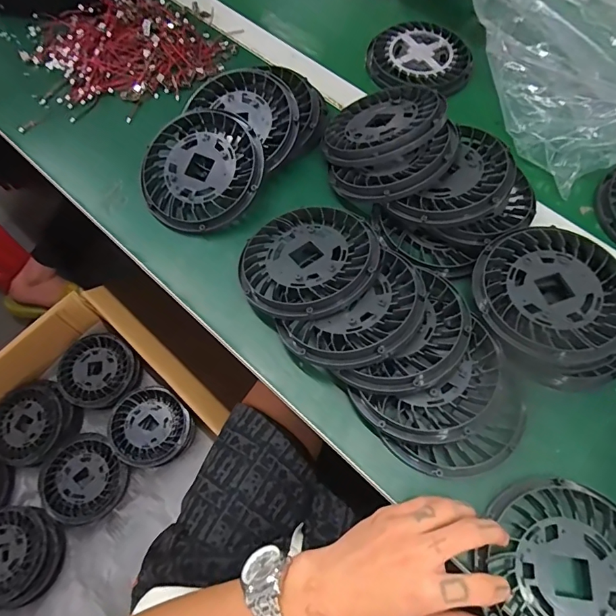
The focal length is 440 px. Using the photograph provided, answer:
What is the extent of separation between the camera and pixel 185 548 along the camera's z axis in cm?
45.1

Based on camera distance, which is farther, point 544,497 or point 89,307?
point 89,307

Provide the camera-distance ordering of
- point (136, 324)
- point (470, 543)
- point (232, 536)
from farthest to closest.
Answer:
point (136, 324), point (232, 536), point (470, 543)

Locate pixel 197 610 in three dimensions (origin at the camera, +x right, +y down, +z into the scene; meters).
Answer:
(-0.085, 0.234, 0.338)

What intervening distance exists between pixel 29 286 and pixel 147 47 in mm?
853

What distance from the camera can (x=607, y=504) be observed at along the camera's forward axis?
1.095 feet

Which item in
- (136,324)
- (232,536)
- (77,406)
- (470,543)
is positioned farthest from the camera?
(136,324)

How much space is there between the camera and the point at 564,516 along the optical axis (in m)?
0.338

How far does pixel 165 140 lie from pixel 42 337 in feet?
1.669

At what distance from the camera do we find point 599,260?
39.6cm

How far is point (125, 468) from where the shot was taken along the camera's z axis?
2.509 ft

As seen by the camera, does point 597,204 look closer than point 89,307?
Yes

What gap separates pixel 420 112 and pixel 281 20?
140.7 centimetres

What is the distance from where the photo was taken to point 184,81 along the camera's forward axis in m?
0.558

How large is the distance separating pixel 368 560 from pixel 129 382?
629 mm

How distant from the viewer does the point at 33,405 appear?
2.635 ft

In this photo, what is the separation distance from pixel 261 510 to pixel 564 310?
36.2cm

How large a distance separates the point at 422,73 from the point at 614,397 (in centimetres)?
43.2

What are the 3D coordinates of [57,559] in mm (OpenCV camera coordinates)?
(-412, 414, 717)

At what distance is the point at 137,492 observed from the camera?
0.795m

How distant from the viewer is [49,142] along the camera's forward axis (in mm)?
538

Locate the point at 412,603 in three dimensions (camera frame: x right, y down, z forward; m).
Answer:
(0.068, 0.194, 0.286)

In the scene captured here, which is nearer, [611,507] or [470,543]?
[470,543]
